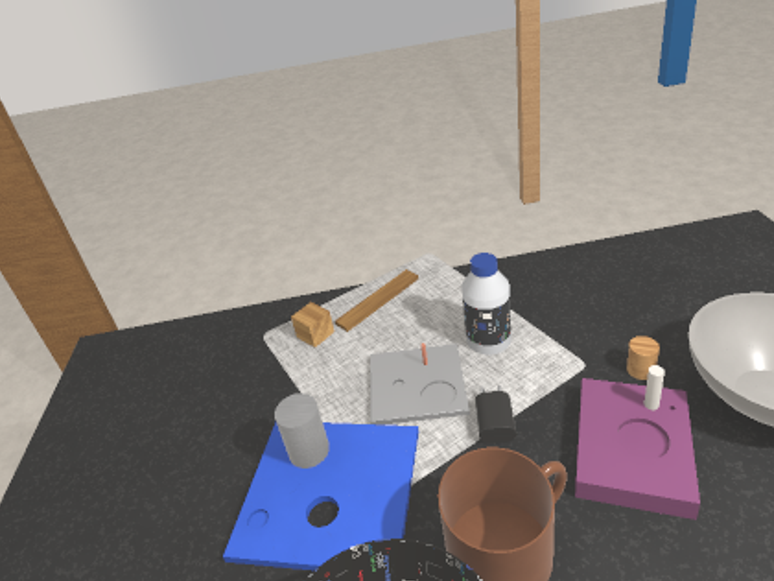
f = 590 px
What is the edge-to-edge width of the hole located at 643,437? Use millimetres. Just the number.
46
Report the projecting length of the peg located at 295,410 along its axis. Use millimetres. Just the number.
63
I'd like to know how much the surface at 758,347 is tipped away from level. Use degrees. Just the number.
42
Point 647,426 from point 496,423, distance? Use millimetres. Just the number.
145
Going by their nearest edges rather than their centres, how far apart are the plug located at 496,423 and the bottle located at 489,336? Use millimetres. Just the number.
62
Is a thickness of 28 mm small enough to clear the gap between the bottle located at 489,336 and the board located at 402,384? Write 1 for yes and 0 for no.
0
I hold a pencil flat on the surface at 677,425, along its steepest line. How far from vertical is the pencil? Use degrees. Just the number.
89
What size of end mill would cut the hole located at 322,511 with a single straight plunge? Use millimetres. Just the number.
32
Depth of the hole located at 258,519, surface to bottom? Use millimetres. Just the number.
4
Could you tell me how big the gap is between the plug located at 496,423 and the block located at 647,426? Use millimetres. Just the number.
60
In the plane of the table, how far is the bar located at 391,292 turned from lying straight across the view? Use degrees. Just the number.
45
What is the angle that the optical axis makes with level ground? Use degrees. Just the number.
38
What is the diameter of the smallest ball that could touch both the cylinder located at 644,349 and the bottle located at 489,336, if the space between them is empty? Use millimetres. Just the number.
133
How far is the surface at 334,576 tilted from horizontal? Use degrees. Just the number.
74
